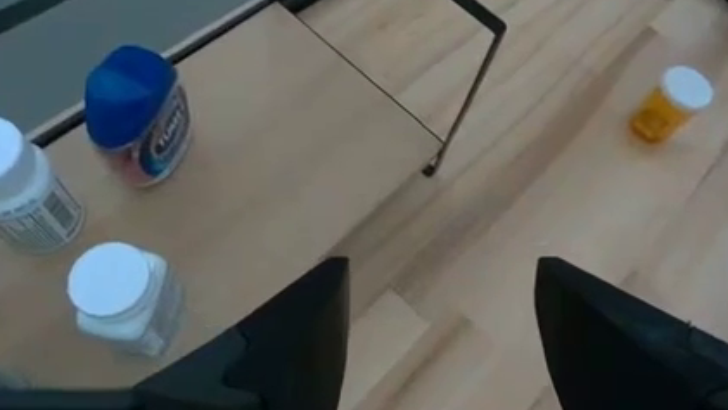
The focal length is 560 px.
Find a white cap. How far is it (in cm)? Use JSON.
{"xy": [111, 274], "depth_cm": 28.6}
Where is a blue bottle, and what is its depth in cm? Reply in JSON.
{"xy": [135, 97], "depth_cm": 32.7}
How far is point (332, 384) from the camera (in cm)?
9.2
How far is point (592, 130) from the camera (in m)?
0.538
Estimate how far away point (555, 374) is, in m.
0.096
